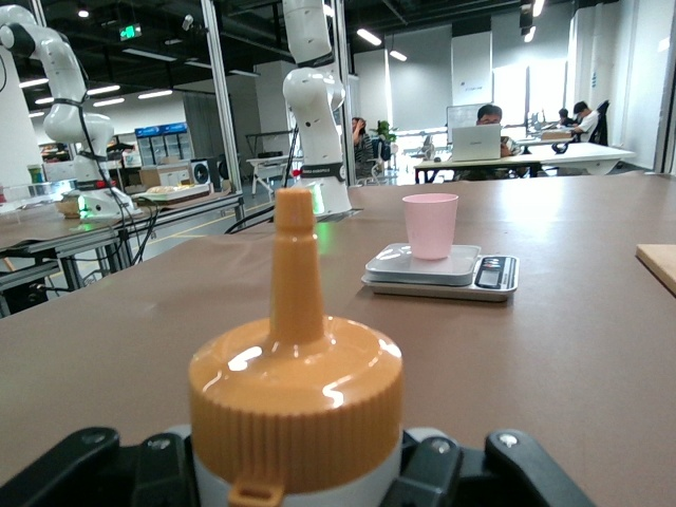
> Is the gap between the camera and pixel (147, 355) smaller than 1 m?
Yes.
> What is the Euclidean distance between pixel (57, 337) and pixel (83, 210) in m? Roughly is fine. Leave out the unit.
1.22
> Of the two, pixel (83, 210) and pixel (623, 419), which is closest to the camera?
pixel (623, 419)
> Guess how far pixel (336, 392) is from the lens. (in m) Roughly is fine. Leave out the unit.
0.08
> camera to pixel (326, 95) distance pls
(in m) Roughly is fine. Leave out the unit.
1.06
